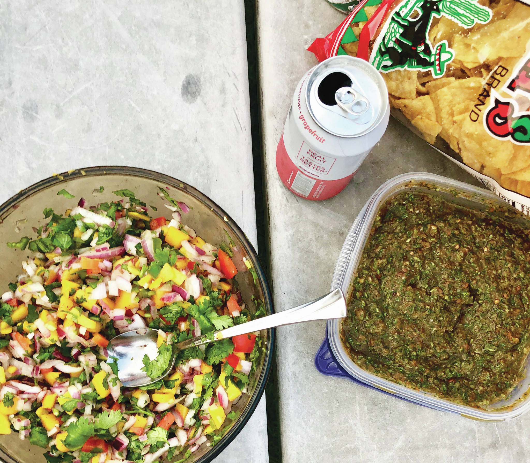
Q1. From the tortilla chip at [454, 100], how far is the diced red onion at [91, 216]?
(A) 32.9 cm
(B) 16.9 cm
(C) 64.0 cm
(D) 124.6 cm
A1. (A) 32.9 cm

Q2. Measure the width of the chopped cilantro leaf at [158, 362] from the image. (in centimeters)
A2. 2.1 cm

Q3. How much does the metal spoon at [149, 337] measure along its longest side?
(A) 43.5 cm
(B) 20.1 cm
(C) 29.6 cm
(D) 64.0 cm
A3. (B) 20.1 cm

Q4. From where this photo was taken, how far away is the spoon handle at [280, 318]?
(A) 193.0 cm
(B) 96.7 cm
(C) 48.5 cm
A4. (C) 48.5 cm

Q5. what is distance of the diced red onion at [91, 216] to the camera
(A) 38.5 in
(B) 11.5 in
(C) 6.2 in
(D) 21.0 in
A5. (D) 21.0 in

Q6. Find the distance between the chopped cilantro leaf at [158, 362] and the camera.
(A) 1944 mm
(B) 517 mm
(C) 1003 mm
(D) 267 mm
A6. (B) 517 mm

